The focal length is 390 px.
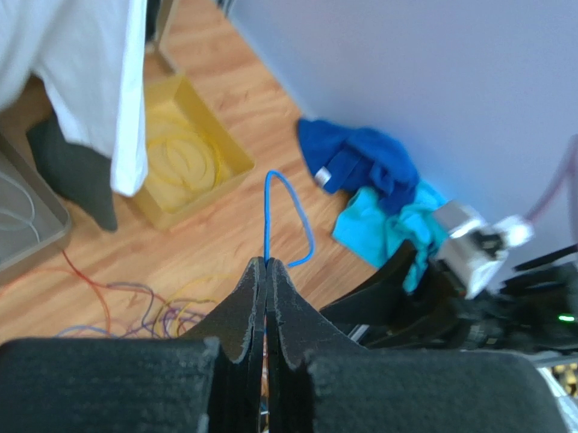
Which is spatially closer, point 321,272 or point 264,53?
point 321,272

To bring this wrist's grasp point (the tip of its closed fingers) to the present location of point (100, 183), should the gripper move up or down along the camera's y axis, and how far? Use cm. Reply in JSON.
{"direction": "up", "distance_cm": 5.7}

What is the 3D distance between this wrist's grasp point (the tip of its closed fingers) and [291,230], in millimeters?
528

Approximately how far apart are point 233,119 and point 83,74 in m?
0.421

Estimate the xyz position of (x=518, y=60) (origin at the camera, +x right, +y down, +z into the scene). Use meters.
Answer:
(0.349, -0.239, 0.612)

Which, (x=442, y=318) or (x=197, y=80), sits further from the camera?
(x=197, y=80)

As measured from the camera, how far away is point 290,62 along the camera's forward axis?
87.6cm

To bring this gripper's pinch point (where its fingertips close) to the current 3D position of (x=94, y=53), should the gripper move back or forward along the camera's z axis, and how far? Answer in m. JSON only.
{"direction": "forward", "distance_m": 0.145}

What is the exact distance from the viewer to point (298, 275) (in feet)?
2.105

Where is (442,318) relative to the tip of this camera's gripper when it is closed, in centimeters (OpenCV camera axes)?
(13.1, 6.1, 16.9)

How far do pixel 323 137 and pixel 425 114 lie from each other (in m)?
0.193

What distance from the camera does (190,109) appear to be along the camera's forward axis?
2.147 ft

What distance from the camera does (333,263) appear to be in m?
0.690

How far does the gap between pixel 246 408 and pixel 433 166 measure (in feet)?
2.548

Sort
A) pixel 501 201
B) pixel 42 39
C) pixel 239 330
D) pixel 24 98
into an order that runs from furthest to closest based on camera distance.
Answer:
pixel 501 201, pixel 24 98, pixel 42 39, pixel 239 330

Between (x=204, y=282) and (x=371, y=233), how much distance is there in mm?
338

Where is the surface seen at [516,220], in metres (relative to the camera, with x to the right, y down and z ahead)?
(0.184, 0.003, 0.324)

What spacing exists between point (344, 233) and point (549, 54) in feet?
1.348

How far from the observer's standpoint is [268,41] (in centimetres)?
89.1

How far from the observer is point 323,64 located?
82.5cm

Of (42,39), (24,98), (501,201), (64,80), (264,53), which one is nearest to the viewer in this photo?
(42,39)

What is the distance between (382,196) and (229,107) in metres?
0.332

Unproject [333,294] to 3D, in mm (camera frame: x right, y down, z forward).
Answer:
(73, 131, 658)

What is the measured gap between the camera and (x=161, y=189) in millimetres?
584

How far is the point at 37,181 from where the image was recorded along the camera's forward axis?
1.503ft

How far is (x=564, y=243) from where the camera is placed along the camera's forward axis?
67.9 cm

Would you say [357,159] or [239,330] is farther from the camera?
[357,159]
